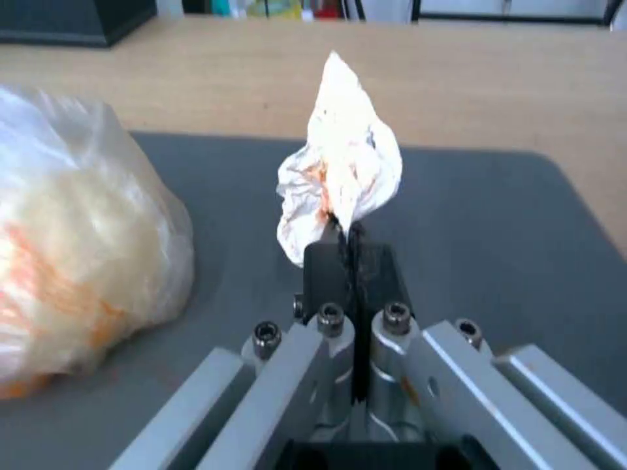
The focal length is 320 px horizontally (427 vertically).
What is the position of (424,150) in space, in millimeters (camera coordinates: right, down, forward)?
(72, -41, 208)

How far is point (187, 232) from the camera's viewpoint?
0.494 feet

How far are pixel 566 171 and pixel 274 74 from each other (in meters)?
0.245

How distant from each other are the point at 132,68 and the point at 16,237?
0.278m

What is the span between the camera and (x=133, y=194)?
128 millimetres

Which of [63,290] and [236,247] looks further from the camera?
[236,247]

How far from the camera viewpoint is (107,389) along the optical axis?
11.1cm

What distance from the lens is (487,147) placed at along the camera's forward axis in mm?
216

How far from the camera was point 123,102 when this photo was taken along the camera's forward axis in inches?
10.83

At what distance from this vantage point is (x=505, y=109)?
0.250 meters

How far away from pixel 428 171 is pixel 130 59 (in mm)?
323

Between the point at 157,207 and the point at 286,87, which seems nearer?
the point at 157,207

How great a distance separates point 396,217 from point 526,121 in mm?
151

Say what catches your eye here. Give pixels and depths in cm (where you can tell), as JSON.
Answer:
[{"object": "crumpled white tissue", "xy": [340, 171]}, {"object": "dark grey mat", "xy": [470, 215], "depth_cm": 17.3}]

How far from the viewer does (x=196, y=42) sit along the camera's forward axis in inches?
14.60

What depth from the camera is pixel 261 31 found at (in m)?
0.393

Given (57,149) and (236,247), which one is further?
(236,247)

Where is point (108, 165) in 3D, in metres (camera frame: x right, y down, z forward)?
(-0.083, -0.021, 0.126)
